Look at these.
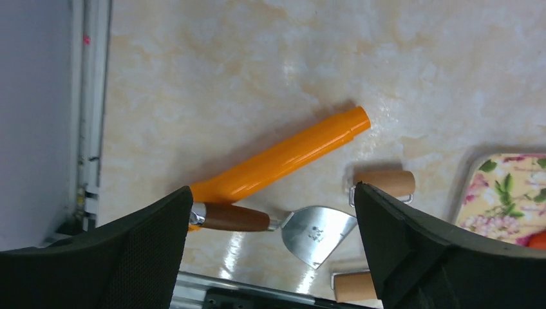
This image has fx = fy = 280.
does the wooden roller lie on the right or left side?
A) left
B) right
B)
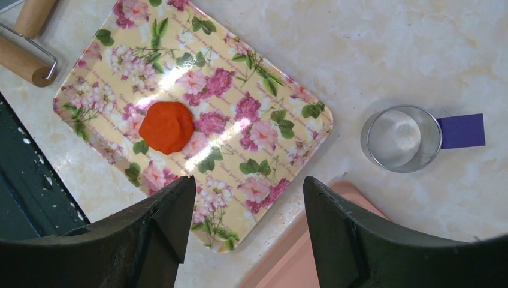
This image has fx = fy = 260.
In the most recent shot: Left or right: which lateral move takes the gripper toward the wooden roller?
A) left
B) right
A)
